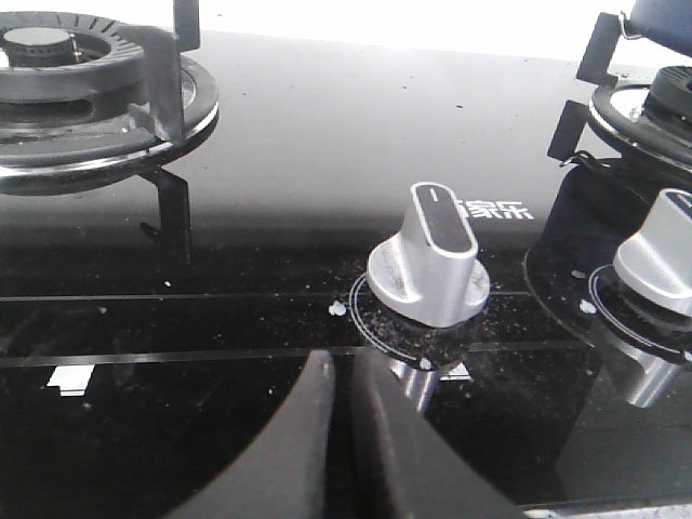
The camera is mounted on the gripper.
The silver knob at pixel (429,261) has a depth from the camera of 16.5 cm.
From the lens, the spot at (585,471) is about 14.9 cm away.
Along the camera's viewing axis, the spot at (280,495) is 6.4 cm out.
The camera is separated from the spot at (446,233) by 16.8 cm.
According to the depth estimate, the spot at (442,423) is 15.7 cm from the camera.
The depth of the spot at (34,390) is 15.1 cm.
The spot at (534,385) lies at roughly 17.3 cm from the camera.
